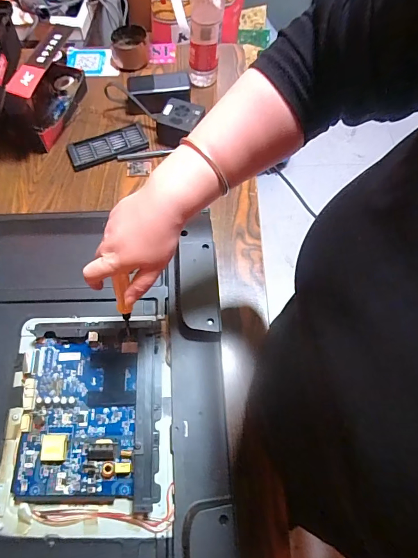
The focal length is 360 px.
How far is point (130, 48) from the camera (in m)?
0.77
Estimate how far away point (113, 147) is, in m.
0.70
